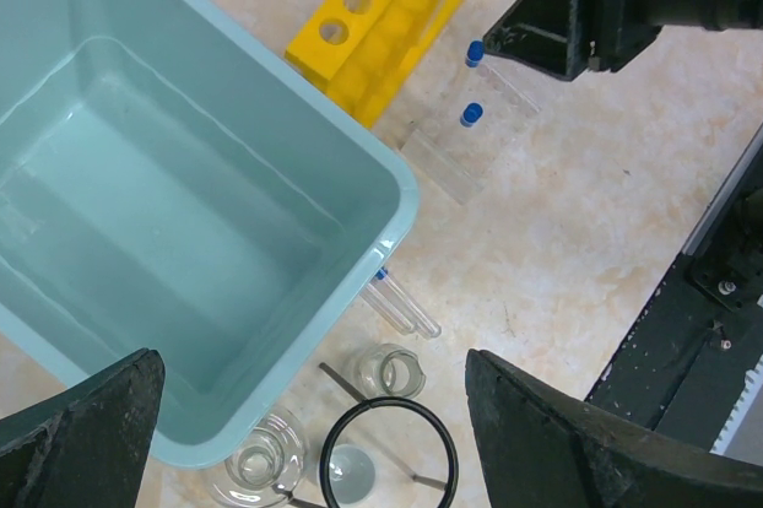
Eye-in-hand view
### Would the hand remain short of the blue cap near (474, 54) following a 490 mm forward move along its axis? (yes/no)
No.

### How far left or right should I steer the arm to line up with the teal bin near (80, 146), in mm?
Left: 187 mm.

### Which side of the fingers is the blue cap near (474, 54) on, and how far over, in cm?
Right: 12.4 cm.

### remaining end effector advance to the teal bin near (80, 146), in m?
0.284 m.

